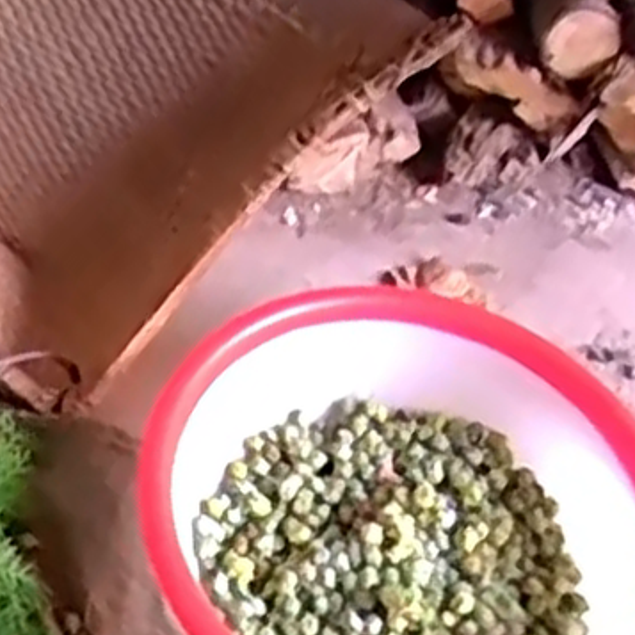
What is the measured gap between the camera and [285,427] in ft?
2.877

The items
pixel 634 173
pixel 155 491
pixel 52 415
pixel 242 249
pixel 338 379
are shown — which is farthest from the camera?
pixel 634 173

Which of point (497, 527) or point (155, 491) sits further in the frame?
point (497, 527)

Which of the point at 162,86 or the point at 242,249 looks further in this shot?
the point at 242,249

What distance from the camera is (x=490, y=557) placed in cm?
81.4

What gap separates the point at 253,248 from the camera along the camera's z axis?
102.7 centimetres

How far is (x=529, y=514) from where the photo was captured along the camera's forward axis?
0.860m

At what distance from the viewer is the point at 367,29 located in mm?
782

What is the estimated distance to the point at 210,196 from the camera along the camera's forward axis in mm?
872

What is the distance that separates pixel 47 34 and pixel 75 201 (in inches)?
5.51

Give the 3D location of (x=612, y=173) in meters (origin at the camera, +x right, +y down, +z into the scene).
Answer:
(0.293, -0.145, 1.150)

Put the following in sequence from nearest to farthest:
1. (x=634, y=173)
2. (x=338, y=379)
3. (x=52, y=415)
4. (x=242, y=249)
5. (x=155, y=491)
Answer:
(x=155, y=491) < (x=52, y=415) < (x=338, y=379) < (x=242, y=249) < (x=634, y=173)

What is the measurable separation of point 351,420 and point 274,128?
23.4 centimetres

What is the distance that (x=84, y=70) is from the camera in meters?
0.893

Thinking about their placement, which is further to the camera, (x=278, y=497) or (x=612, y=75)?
(x=612, y=75)

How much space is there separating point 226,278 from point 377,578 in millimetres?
309

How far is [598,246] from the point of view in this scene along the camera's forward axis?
110.3cm

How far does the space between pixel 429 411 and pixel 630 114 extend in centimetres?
37.4

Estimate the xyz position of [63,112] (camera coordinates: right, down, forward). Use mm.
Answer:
(-210, -169, 910)

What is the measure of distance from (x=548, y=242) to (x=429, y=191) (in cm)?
12.1

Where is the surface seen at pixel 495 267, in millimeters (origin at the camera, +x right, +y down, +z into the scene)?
(161, -46, 1049)

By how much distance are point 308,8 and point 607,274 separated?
423 millimetres

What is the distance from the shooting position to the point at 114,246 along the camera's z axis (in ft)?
2.998
